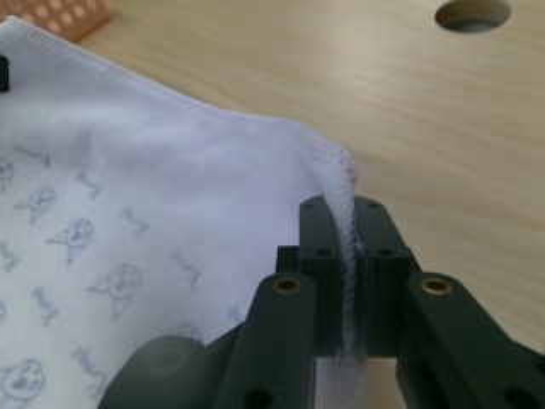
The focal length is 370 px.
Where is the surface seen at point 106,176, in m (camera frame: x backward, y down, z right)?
(-0.227, -0.017, -0.097)

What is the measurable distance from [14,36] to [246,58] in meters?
0.15

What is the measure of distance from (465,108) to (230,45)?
19.8 centimetres

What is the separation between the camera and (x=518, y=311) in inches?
5.30

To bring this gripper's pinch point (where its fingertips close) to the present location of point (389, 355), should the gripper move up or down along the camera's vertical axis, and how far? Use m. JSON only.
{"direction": "down", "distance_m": 0.026}

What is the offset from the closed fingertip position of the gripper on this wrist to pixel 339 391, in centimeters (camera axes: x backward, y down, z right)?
(1.9, 4.1, -0.2)

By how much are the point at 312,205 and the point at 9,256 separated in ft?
0.66

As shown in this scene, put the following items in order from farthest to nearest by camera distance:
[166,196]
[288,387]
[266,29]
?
1. [266,29]
2. [166,196]
3. [288,387]

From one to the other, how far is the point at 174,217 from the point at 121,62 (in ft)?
0.72

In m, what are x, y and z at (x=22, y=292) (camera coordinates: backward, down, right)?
(-0.207, 0.046, -0.131)

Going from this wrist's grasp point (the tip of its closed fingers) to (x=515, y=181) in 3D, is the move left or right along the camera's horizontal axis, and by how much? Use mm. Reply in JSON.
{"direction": "right", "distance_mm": 97}

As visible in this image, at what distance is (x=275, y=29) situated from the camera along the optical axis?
1.008 ft

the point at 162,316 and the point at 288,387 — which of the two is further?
the point at 162,316

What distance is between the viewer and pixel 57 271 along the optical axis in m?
0.21

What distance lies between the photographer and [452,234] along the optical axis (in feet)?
0.53

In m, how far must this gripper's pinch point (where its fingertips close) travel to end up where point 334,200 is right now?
0.009

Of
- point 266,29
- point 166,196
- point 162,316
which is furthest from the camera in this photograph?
point 266,29

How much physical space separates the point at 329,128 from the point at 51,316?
178 millimetres

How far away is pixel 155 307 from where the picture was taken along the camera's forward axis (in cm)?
17.8

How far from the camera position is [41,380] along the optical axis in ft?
0.57

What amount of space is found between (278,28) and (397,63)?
117mm

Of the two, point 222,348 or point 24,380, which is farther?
point 24,380

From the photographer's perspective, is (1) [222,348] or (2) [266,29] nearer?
(1) [222,348]

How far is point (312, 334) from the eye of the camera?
0.06 meters

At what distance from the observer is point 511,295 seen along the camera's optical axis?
0.14 m

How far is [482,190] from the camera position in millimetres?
169

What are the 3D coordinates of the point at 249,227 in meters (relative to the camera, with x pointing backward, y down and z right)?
(-0.179, 0.011, -0.010)
